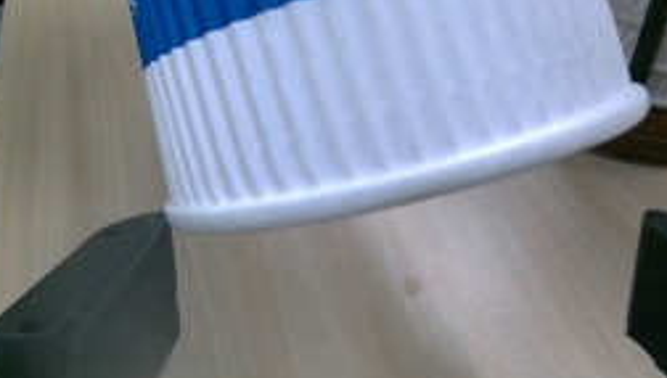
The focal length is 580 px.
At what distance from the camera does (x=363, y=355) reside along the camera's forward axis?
0.168 metres

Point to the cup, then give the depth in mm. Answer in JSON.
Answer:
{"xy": [361, 48], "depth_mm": 61}

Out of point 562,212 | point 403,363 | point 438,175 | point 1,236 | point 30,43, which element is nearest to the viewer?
point 438,175

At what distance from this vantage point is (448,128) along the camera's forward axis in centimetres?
6.1

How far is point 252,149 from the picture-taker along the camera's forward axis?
66 millimetres

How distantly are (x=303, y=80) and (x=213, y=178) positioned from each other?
17 mm

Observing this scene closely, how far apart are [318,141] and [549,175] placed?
0.155 m

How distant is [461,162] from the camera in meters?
0.061

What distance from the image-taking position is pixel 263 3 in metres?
0.062

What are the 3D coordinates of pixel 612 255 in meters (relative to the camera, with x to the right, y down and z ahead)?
(0.087, 0.021, 0.175)

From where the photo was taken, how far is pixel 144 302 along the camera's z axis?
0.080 m

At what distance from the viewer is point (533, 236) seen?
0.184 metres

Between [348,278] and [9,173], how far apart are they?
15.3 centimetres

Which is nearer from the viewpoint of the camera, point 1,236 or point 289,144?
point 289,144

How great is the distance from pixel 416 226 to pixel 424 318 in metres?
0.034

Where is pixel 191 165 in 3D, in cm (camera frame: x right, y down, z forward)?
(-1.8, -0.3, 7.3)

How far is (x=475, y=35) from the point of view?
0.061 m

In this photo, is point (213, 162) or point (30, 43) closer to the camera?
point (213, 162)
